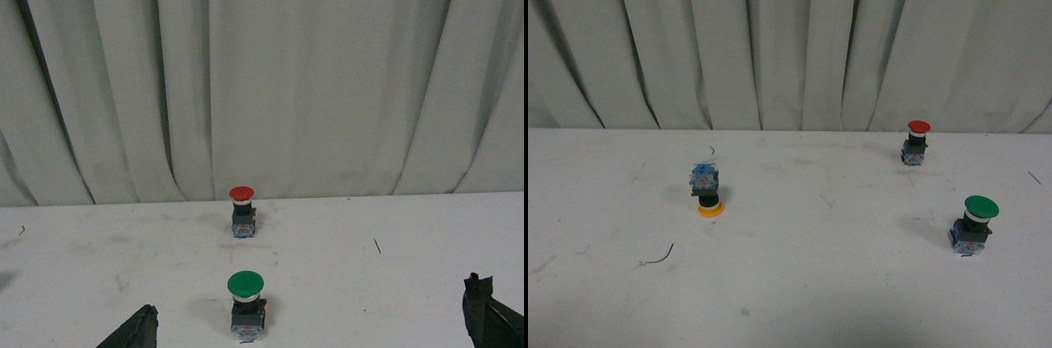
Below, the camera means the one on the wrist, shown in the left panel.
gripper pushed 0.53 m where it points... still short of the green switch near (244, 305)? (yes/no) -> No
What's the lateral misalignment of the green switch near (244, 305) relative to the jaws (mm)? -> Left: 31 mm
